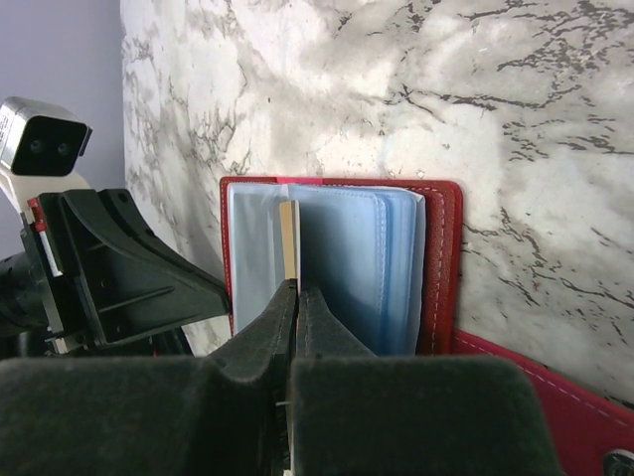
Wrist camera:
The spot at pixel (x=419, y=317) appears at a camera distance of 114 millimeters.
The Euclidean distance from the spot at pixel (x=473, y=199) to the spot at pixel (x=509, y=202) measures 10 millimeters.
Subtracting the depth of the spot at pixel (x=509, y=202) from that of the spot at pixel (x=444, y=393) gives -61 millimeters.
